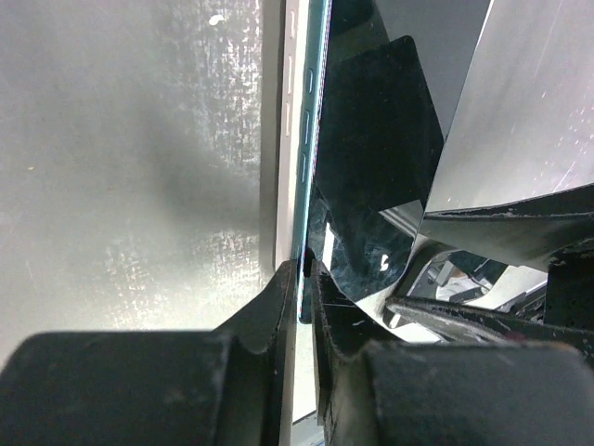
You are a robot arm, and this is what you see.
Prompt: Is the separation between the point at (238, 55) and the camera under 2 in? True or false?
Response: False.

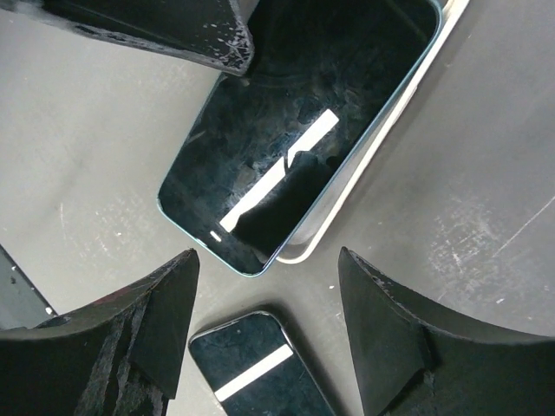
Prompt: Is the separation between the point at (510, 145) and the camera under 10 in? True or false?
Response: True.

